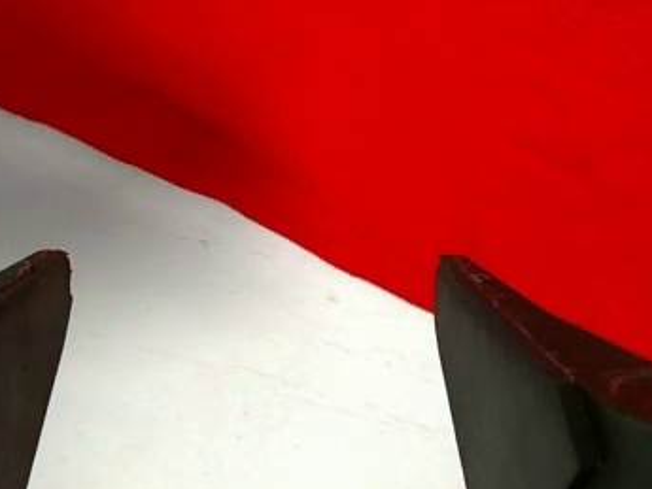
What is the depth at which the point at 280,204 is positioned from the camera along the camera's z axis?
231 millimetres

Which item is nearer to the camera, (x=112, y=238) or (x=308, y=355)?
(x=112, y=238)

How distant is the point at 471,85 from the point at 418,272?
71 millimetres

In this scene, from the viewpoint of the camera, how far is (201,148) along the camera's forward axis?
0.689 feet

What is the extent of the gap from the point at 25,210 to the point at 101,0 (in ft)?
0.21

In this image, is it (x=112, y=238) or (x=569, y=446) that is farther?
(x=112, y=238)

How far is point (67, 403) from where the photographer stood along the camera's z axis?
9.78 inches

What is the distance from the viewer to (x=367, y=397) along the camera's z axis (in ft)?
0.98

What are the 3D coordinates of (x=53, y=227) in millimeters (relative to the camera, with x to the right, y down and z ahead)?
(-79, -5, 210)

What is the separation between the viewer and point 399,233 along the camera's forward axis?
0.830ft

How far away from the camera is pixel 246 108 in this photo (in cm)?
20.8

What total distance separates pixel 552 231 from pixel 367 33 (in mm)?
114

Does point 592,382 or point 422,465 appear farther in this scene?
point 422,465

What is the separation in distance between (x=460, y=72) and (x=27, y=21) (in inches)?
4.88

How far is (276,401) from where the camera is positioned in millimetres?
282

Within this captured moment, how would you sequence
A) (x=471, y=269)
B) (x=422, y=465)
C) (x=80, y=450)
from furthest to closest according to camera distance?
1. (x=422, y=465)
2. (x=80, y=450)
3. (x=471, y=269)

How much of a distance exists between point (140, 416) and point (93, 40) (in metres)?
0.14

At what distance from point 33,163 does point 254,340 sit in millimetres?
101

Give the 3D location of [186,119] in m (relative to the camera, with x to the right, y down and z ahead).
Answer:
(-0.039, -0.035, 0.204)

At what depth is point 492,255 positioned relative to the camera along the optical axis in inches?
10.81

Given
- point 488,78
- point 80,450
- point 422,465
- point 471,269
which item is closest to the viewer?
point 471,269

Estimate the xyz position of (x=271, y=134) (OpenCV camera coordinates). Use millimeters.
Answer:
(-16, -32, 215)

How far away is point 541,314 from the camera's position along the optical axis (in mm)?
112
